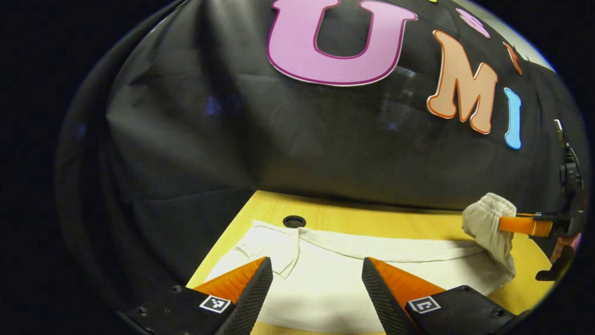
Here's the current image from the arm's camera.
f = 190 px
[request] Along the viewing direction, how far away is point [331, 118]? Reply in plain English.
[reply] The estimated depth of point [331, 118] from the camera is 37.2 centimetres.
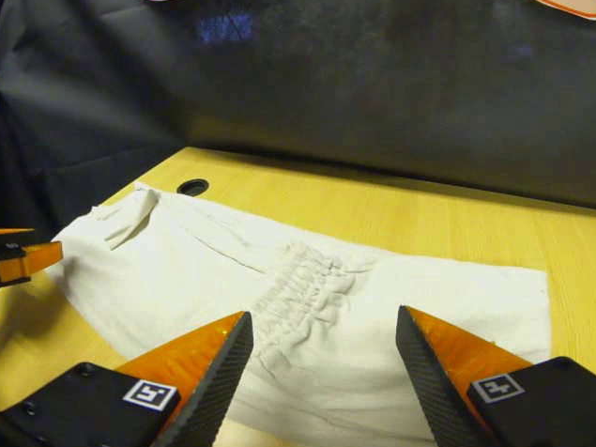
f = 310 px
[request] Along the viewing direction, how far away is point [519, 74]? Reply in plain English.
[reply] The estimated depth of point [519, 74] from the camera is 26.5 centimetres.
